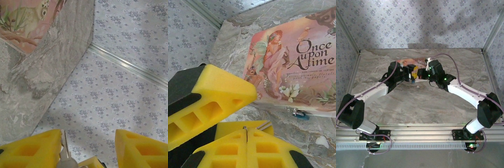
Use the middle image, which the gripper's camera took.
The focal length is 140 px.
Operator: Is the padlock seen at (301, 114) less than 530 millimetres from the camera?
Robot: Yes
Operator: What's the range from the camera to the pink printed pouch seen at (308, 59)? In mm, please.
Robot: 233 millimetres
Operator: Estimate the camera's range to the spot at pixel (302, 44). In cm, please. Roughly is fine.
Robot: 25 centimetres
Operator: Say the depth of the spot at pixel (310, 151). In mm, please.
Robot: 257 millimetres
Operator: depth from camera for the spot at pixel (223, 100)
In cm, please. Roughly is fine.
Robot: 8 centimetres
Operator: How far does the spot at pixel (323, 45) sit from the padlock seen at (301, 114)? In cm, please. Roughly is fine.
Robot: 12 centimetres
